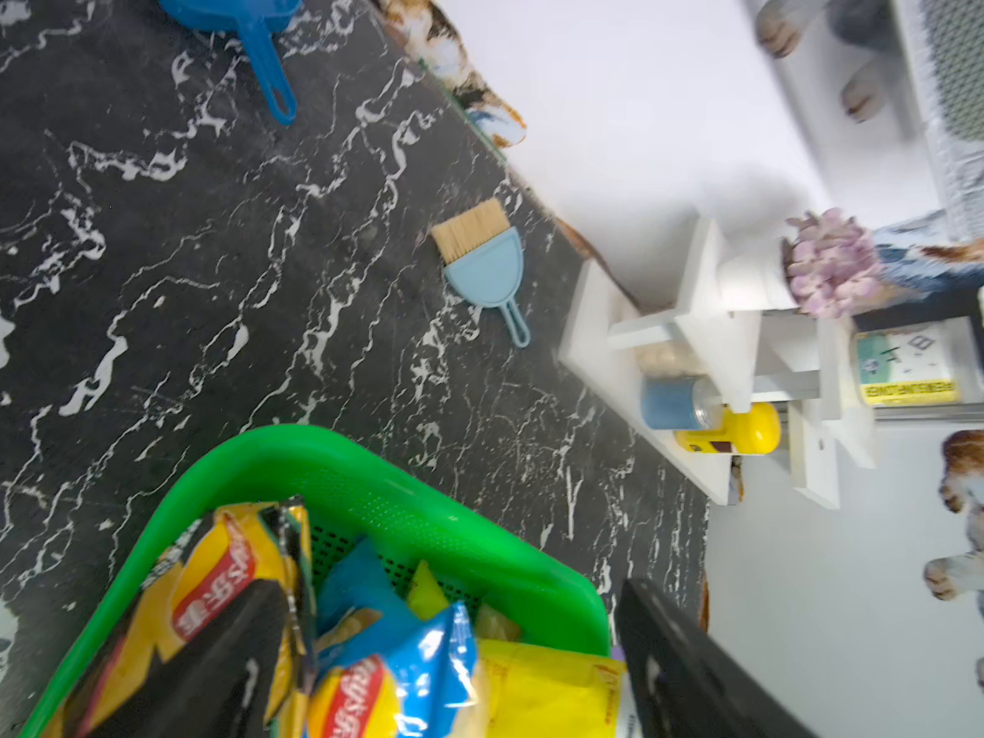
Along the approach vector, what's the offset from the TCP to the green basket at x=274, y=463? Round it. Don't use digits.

thirteen centimetres

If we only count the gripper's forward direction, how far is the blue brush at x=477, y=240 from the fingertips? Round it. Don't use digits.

forty centimetres

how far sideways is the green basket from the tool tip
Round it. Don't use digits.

left by ten centimetres

